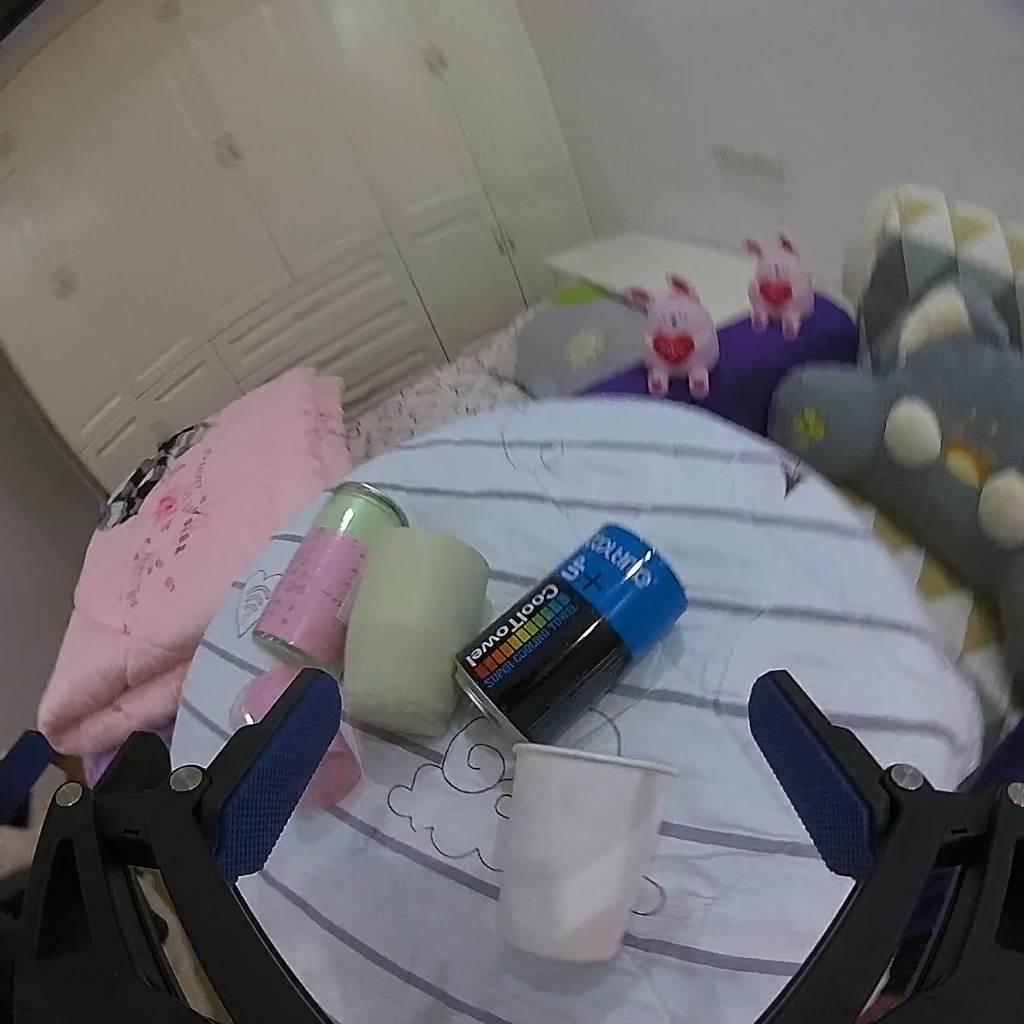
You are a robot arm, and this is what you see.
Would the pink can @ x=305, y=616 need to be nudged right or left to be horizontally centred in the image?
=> right
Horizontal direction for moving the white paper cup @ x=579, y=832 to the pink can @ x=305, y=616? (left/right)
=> left
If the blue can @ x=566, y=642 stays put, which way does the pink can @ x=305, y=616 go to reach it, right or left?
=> right
